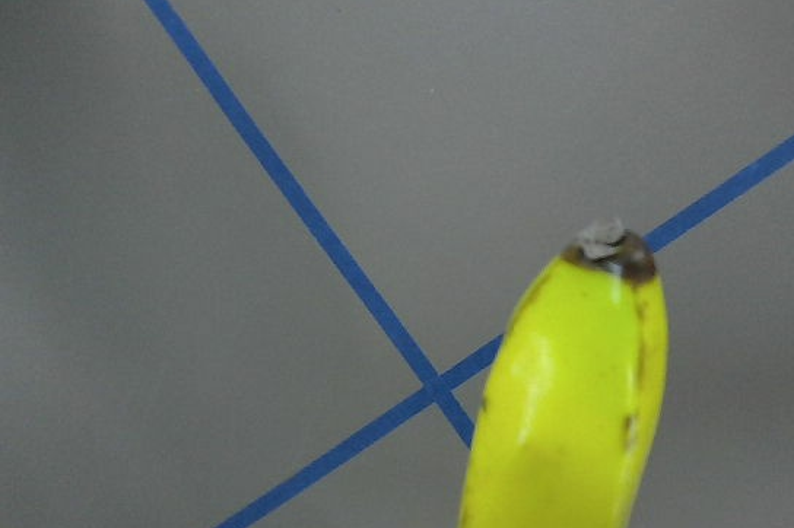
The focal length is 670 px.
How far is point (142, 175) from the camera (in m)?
0.356
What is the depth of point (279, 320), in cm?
35.7
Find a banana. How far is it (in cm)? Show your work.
Location: (575, 385)
Endpoints: (479, 415), (648, 451)
Apparent size = √((648 − 479)² + (451 − 415)²) = 173 px
Actual size ≈ 3.2 cm
Depth = focal length × actual size / apparent size = 670 × 3.2 / 173 = 12.4 cm
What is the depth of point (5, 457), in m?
0.378
